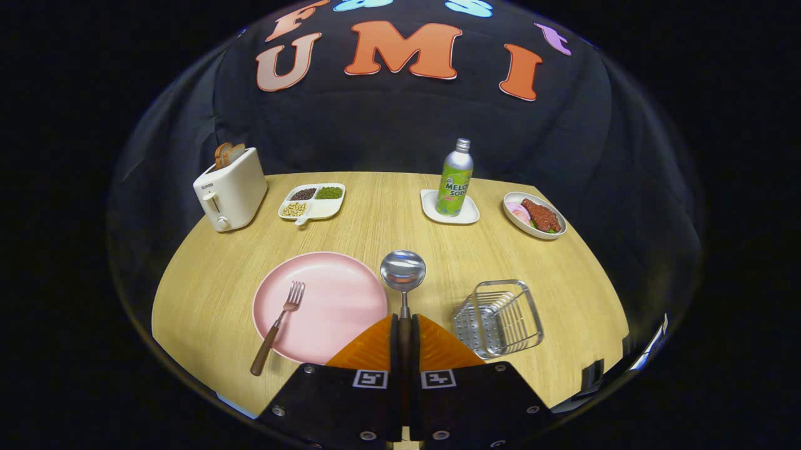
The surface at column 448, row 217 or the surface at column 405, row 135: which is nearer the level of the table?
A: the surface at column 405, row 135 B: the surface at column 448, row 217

B

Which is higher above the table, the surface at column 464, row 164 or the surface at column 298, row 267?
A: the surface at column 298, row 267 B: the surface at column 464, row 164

B

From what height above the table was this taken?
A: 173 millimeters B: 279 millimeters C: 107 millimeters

B

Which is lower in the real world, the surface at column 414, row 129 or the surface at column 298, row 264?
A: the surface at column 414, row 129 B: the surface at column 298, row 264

B

